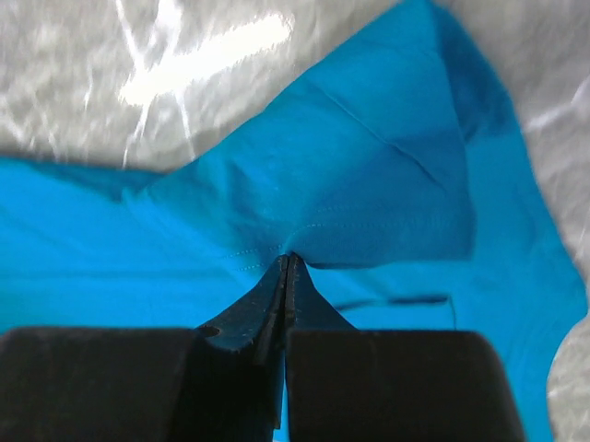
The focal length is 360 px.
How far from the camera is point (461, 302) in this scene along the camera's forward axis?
0.776 feet

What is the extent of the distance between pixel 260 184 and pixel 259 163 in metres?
0.014

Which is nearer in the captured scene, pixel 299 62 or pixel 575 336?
pixel 299 62

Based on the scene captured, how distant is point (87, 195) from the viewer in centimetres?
24.8

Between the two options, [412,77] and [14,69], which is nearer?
[412,77]

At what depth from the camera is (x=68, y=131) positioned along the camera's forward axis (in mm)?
228

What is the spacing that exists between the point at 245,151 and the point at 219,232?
58mm

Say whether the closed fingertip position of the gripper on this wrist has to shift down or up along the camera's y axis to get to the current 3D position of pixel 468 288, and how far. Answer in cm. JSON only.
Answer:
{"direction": "down", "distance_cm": 2.6}

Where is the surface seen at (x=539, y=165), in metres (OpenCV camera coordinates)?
(0.123, -0.028, 0.185)

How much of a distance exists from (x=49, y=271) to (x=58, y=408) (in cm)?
33.9

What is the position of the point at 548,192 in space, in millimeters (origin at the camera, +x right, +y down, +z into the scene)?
(132, -14, 192)

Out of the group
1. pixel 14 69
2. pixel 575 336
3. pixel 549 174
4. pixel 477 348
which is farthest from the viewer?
pixel 575 336

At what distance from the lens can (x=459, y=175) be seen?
19.1cm

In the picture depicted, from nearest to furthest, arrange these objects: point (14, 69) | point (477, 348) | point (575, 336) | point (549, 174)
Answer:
point (477, 348) → point (549, 174) → point (14, 69) → point (575, 336)

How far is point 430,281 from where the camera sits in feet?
0.770

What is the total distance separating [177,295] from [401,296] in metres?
0.174

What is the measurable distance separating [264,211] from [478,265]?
0.447 ft

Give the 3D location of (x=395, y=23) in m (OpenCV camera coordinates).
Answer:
(0.041, -0.087, 0.159)

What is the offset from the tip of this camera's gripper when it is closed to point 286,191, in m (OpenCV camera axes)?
(-0.004, -0.035, 0.067)

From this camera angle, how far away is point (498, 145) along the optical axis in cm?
18.1

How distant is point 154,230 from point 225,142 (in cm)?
9.2

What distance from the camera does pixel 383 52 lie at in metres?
0.165

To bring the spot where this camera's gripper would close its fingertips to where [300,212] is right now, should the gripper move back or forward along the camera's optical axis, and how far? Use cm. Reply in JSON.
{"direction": "forward", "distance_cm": 6.7}

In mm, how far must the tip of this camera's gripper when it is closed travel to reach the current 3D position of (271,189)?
79

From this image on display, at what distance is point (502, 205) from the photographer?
0.198 meters

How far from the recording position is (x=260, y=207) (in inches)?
8.93
